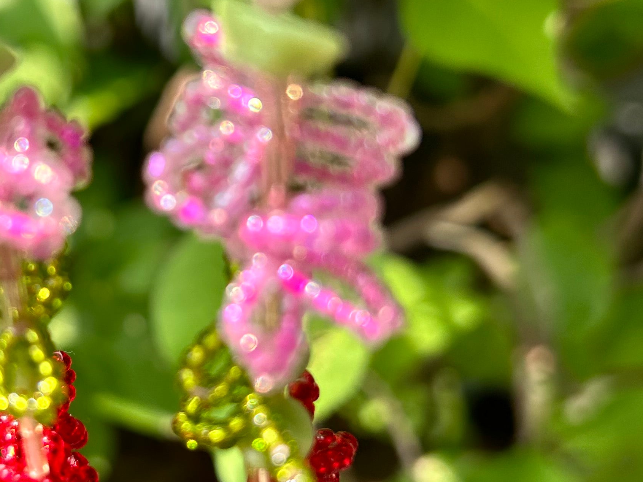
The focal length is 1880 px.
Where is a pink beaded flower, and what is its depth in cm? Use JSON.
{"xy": [307, 212], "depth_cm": 13.0}
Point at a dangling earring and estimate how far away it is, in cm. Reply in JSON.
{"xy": [255, 353], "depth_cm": 13.0}
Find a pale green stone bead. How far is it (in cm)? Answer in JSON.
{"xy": [275, 39], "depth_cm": 12.4}
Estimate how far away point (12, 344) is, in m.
0.143
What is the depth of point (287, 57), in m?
0.124
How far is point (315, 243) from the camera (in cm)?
12.9
